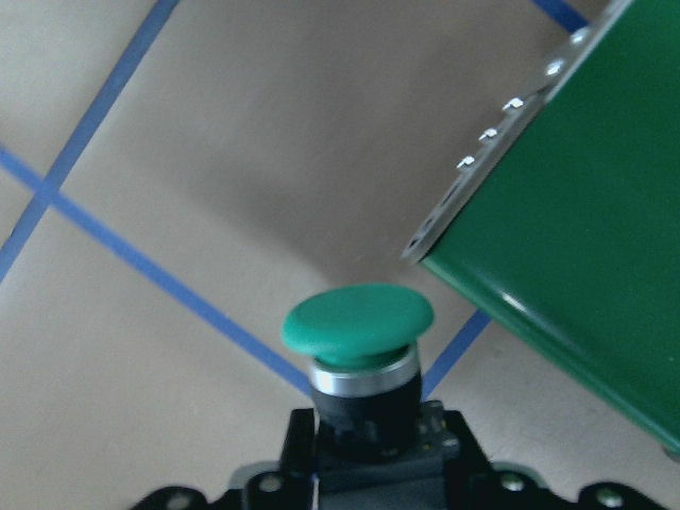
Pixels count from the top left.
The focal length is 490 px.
From the camera's viewpoint, is point (x=119, y=187) closer in than the green button seen at (x=359, y=325)? True or false?

False.

Report the depth value at point (x=45, y=376). Use centimeters. Round it.

Around 29 centimeters.

How far into the scene is point (x=272, y=281), counting from the camera, in centimeters? Round it.

Around 28 centimeters.

What's the distance to point (x=598, y=385) from the camera position, in centimeters? Round it.

Around 21 centimeters.

need distance the green button seen at (x=359, y=325) to point (x=119, y=187)
Use centimeters. Round it.

Around 19 centimeters.

What's the depth to point (x=268, y=200), in centimeters? Round it.

Around 27 centimeters.

